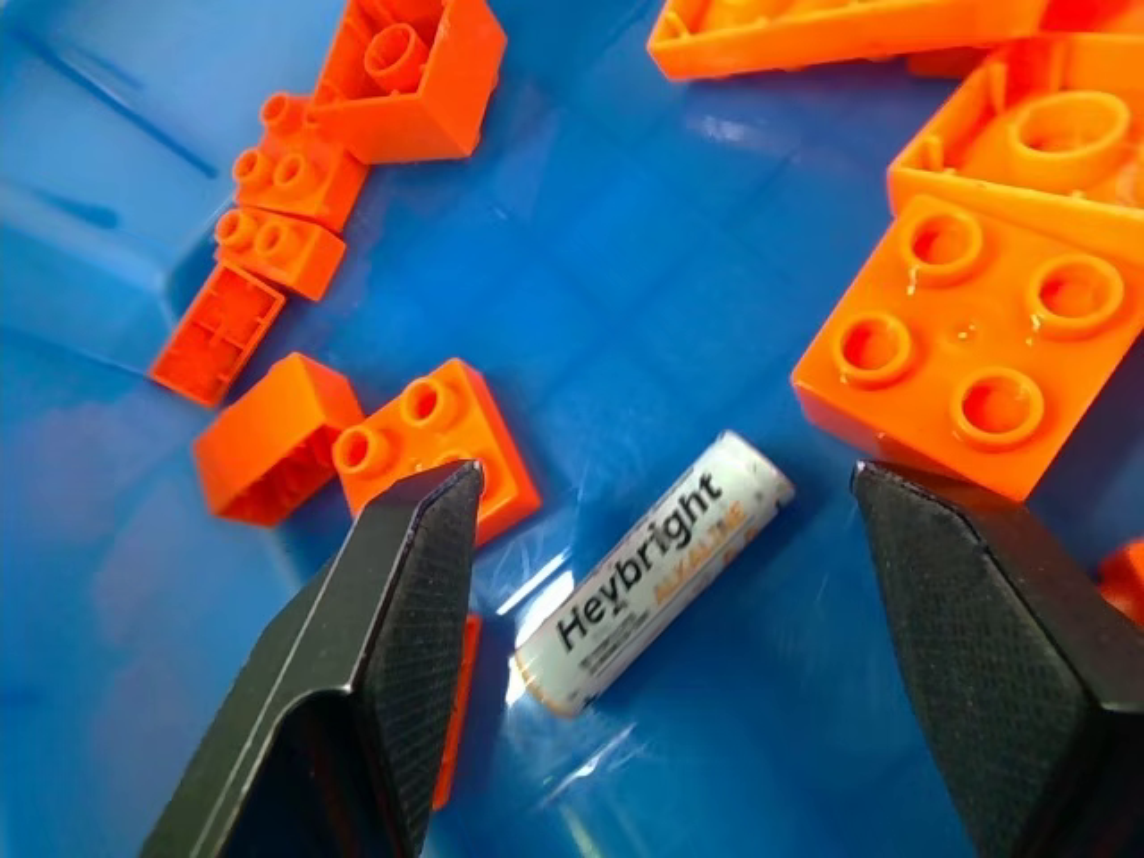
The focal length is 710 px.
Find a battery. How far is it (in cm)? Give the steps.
Position in the image: (655, 567)
Edge pixels: (529, 690), (764, 455)
Span in the image = sqrt((764 - 529)**2 + (690 - 455)**2) = 332 px
Real span ~ 5.0 cm
Distance = focal length * real span / span in the image = 710 * 5.0 / 332 = 10.7 cm
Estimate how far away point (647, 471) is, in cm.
12.2
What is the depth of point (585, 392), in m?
0.132
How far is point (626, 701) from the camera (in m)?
0.111
